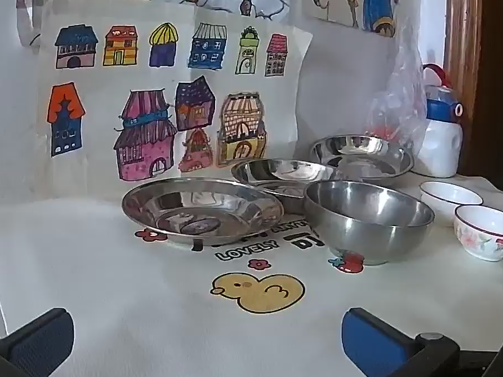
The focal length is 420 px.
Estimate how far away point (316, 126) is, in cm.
65.5
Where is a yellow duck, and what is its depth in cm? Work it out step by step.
Position in the image: (259, 291)
Opposite edges: (210, 291), (304, 295)
Size in pixels = sqrt((304 - 210)^2 + (295 - 291)^2) = 94 px
Real size ≈ 7.3 cm
Distance = focal length * real size / size in pixels = 420 * 7.3 / 94 = 32.6 cm
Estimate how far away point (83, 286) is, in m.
0.30
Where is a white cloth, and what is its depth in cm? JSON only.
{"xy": [148, 357], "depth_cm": 23.6}
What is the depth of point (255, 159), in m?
0.60
